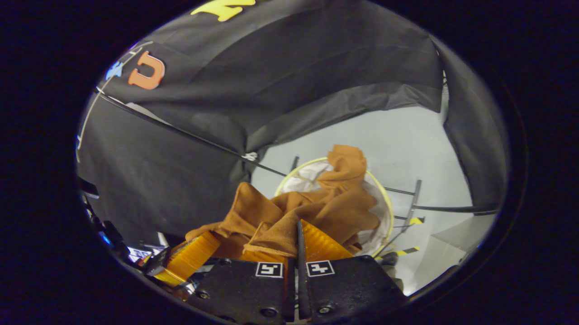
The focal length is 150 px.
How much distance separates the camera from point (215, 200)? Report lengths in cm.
116
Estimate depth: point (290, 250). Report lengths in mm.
88
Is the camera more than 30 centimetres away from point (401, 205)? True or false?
True.
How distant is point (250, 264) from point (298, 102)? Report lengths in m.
1.01
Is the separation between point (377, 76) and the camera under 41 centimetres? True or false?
False.
